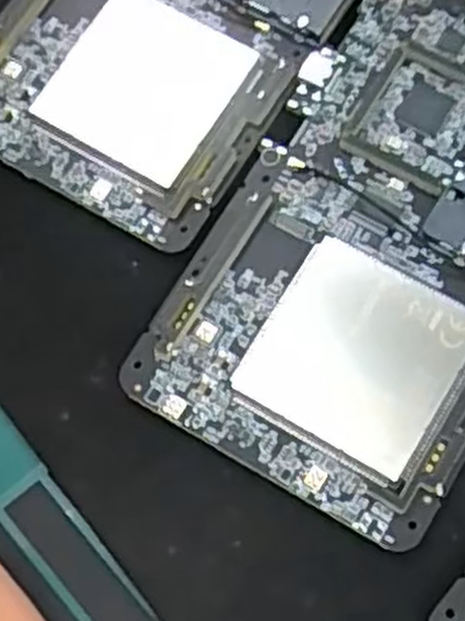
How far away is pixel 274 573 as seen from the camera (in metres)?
0.162

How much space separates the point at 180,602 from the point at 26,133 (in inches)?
4.47

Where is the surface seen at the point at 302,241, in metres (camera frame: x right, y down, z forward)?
(0.016, -0.015, 0.182)

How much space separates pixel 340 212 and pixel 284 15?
5.1 centimetres

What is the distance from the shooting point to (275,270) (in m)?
0.181

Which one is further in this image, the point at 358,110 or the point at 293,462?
the point at 358,110

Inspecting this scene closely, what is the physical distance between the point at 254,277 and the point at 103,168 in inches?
1.75

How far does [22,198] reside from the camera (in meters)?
0.199

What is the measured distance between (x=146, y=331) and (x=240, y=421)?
0.094 ft

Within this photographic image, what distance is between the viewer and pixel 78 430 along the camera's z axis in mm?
180

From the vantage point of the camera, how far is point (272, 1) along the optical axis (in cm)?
20.0

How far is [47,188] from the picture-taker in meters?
0.198

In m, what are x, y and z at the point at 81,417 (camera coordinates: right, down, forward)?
(-0.033, 0.024, 0.180)

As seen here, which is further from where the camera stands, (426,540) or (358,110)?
(358,110)

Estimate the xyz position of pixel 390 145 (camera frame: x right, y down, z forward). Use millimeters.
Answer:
(36, -36, 186)

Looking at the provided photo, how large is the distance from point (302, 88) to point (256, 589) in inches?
4.39

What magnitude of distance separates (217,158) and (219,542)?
0.085 metres

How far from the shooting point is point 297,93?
0.192 m

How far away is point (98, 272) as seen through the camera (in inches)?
7.51

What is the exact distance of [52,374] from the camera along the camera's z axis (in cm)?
18.5
